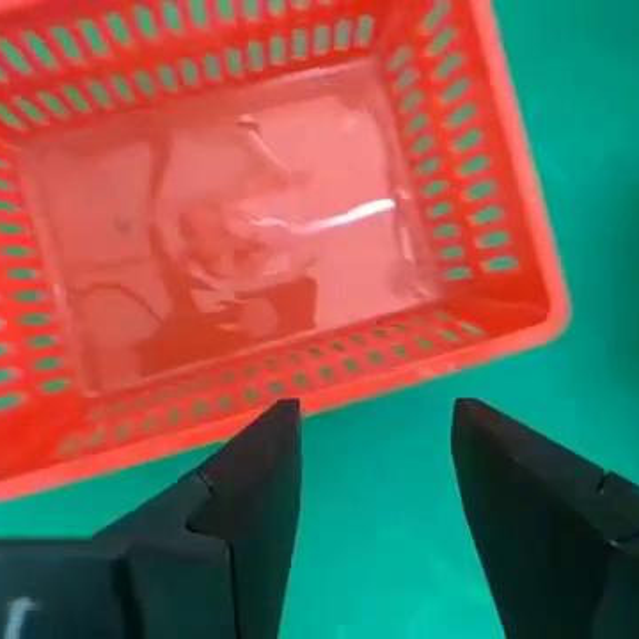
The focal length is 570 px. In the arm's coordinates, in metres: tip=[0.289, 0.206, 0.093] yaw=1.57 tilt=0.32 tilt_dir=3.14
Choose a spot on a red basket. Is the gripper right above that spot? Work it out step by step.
Red basket: at (203, 192)
Going straight down, the gripper lands at: (360, 385)
Error right in the image ~ -0.054 m
Error up in the image ~ 0.061 m
Image right, in the arm's axes = (cos(yaw), sin(yaw)) = (cos(1.57), sin(1.57)) = (0.001, 1.000)
Image up, in the arm's axes = (-sin(yaw), cos(yaw)) = (-1.000, 0.001)
Move = error right * image right + error up * image up = -0.054 * (0.001, 1.000) + 0.061 * (-1.000, 0.001) = (-0.061, -0.054) m
Target = tip + move = (0.289, 0.206) + (-0.061, -0.054) = (0.228, 0.152) m
Length of the move = sqrt((-0.061)**2 + (-0.054)**2) = 0.081 m
Lined up (within 0.02 m)? 0.081 >= 0.02, so no
